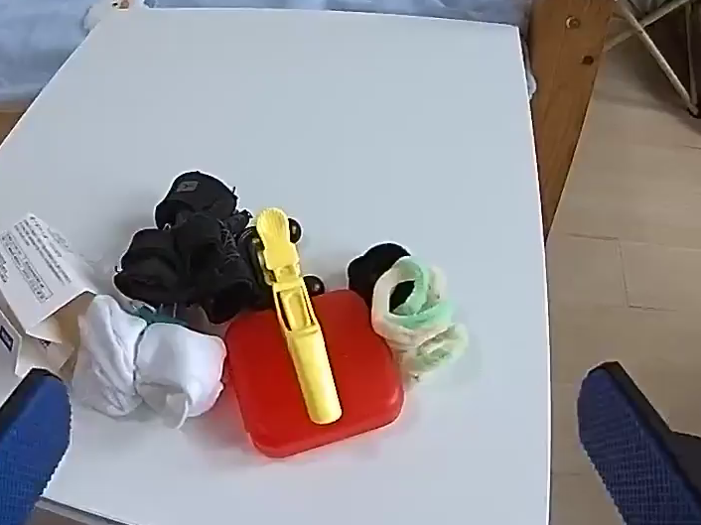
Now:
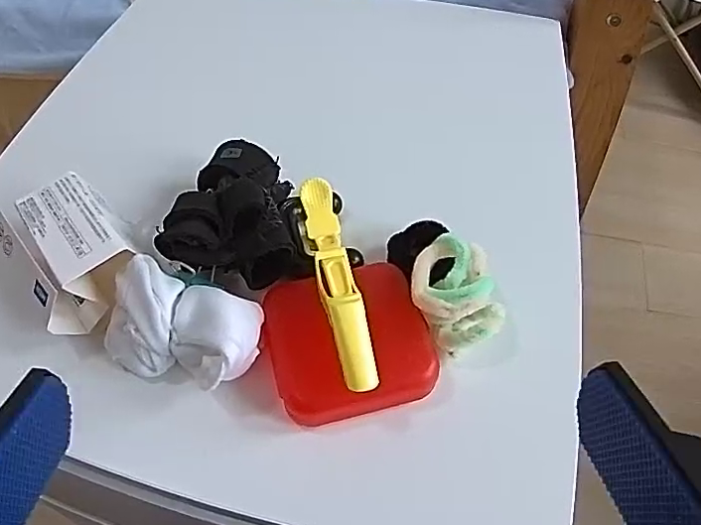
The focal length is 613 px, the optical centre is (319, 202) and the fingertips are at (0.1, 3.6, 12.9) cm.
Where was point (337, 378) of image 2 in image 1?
[300, 411]
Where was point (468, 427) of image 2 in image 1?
[436, 450]
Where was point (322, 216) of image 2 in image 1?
[279, 247]
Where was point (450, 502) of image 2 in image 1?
out of view
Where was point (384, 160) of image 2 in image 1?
[343, 182]
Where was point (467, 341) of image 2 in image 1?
[430, 365]
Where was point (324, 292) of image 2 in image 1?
[283, 325]
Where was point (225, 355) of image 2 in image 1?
[188, 393]
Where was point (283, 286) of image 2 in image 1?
[243, 319]
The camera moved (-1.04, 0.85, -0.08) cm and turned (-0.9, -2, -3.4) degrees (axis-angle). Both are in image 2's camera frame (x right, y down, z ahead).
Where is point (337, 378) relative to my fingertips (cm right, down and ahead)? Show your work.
Same point in image 1: (300, 411)
Lens distortion: small
Corrected for the turn = (300, 411) rotated by (0.9, 2, 3.4) degrees = (309, 399)
Disparity in x = 309 − 337 = -28 px
Pixels from centre = 309 − 319 = -10 px
Depth = (focal length × move right − pixels from centre × move ahead) / disparity = (613 × (-1.04) − (-10) × (-0.08)) / (-28) = (-637.52 − 0.8) / (-28) = -638.32 / (-28) = 22.8 cm
Right of the camera ≈ 0.7 cm
Down from the camera ≈ 6.8 cm
From the fingertips = (right, down, depth) − fingertips = (0.7, 6.8, 22.8) − (0.1, 3.6, 12.9) = (0.6, 3.2, 9.9) cm
Between the fingers? no
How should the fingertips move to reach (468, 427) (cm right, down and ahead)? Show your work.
Same point in image 1: (436, 450)
Lens distortion: too large to triangulate
Estimated depth ≈ 22.8 cm
Right of the camera ≈ 6.0 cm
Down from the camera ≈ 9.0 cm
From the fingertips = (right, down, depth) − fingertips = (6.0, 9.0, 22.8) − (0.1, 3.6, 12.9) = (5.9, 5.4, 9.9) cm
Between the fingers? no
